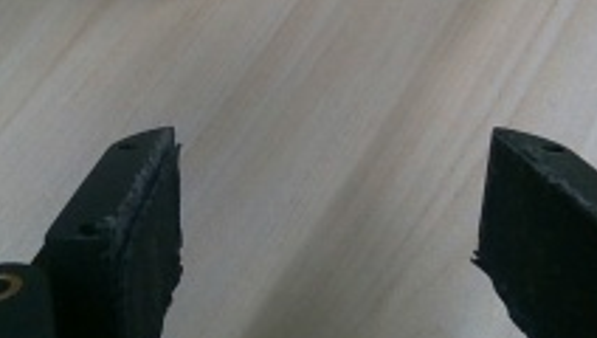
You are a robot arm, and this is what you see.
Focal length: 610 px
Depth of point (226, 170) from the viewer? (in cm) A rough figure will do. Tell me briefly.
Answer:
Measured from the camera, point (226, 170) is 16 centimeters away.
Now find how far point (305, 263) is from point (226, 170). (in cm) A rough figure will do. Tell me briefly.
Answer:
Taking depth into account, point (226, 170) and point (305, 263) are 3 centimeters apart.
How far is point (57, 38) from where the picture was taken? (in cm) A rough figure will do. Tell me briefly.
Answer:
From the lens, point (57, 38) is about 17 centimeters away.
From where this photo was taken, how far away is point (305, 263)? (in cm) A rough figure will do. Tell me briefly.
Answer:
Seen from the camera, point (305, 263) lies at a depth of 15 centimeters.
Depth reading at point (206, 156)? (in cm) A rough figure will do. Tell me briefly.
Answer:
From where the picture was taken, point (206, 156) is about 16 centimeters away.
